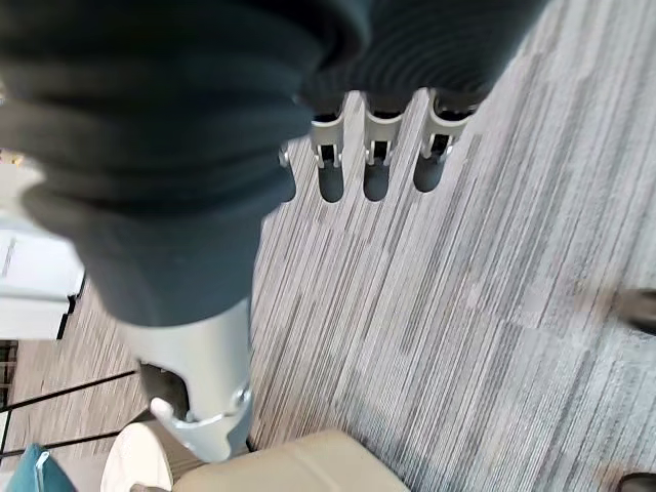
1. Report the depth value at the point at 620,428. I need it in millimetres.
457 millimetres
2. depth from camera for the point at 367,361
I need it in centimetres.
74.2 centimetres
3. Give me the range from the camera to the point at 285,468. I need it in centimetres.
54.9 centimetres
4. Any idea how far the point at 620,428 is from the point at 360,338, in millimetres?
453 millimetres
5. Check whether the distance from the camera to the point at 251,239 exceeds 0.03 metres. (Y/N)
Y
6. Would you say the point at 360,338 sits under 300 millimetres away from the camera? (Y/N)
N
